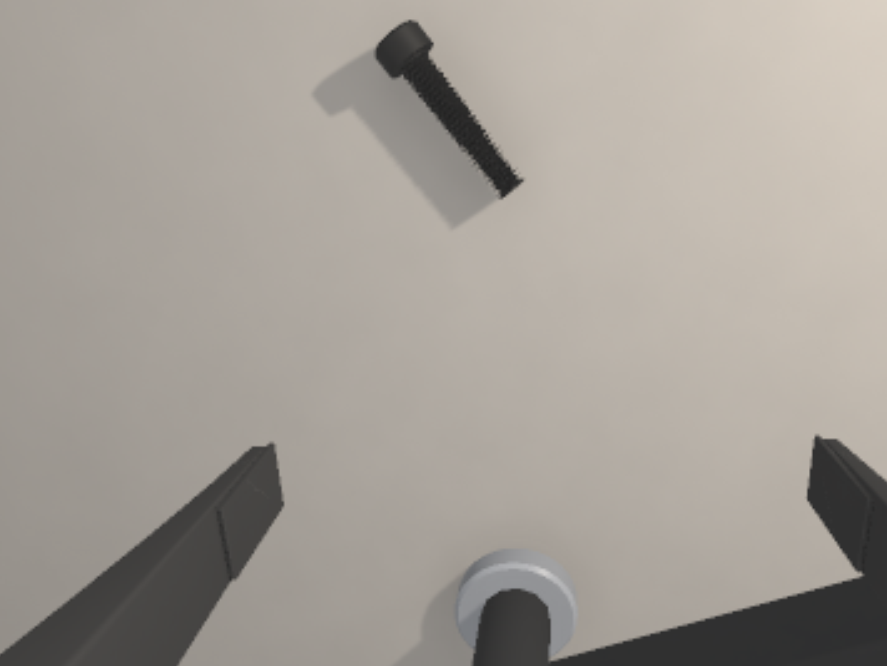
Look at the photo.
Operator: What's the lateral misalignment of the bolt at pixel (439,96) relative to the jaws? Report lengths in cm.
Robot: left: 5.7 cm
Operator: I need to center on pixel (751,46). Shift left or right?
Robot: right
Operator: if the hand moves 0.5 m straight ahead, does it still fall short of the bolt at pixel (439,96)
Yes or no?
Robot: no
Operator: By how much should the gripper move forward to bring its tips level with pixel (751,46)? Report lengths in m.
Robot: 0.307 m
